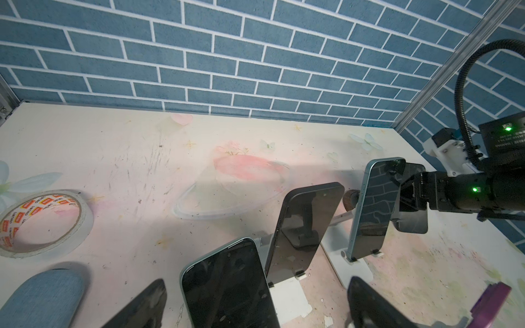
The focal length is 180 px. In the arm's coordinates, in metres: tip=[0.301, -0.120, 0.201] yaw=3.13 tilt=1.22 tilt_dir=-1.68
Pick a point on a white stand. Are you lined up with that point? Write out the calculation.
White stand: at (340, 265)
Going straight down, the gripper lands at: (230, 315)
Offset right in the image ≈ 0.200 m
Offset up in the image ≈ 0.084 m
Image right, in the arm's axes = (cos(yaw), sin(yaw)) = (cos(3.13), sin(3.13)) = (-1.000, 0.012)
Image up, in the arm's axes = (-sin(yaw), cos(yaw)) = (-0.012, -1.000)
Move = offset right × image right + offset up × image up = 0.200 × (-1.000, 0.012) + 0.084 × (-0.012, -1.000) = (-0.201, -0.082) m
Goal = tip + move = (0.301, -0.120) + (-0.201, -0.082) = (0.100, -0.202) m
Distance to move = √((-0.201)² + (-0.082)²) = 0.217 m
Lined up (within 0.02 m)? 0.217 ≥ 0.02, so no
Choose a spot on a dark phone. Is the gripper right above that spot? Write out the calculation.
Dark phone: at (383, 171)
Going straight down, the gripper lands at: (230, 315)
Offset right in the image ≈ 0.182 m
Offset up in the image ≈ 0.141 m
Image right, in the arm's axes = (cos(yaw), sin(yaw)) = (cos(3.13), sin(3.13)) = (-1.000, 0.012)
Image up, in the arm's axes = (-sin(yaw), cos(yaw)) = (-0.012, -1.000)
Move = offset right × image right + offset up × image up = 0.182 × (-1.000, 0.012) + 0.141 × (-0.012, -1.000) = (-0.184, -0.139) m
Goal = tip + move = (0.301, -0.120) + (-0.184, -0.139) = (0.117, -0.259) m
Distance to move = √((-0.184)² + (-0.139)²) = 0.231 m
Lined up (within 0.02 m)? 0.231 ≥ 0.02, so no
